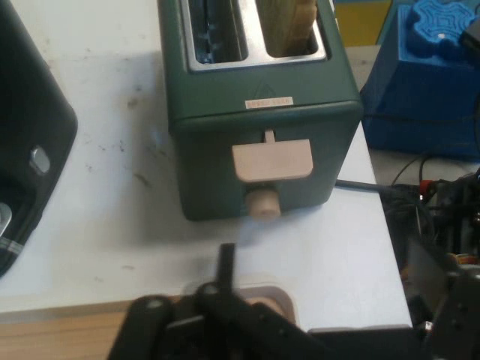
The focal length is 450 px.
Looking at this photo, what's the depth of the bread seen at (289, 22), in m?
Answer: It's roughly 0.319 meters from the lens.
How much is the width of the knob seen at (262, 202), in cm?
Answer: Approximately 2.6 centimeters.
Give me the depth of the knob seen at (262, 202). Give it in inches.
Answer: Approximately 13.9 inches.
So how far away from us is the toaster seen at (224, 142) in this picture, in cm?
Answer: I'd estimate 29.7 centimeters.
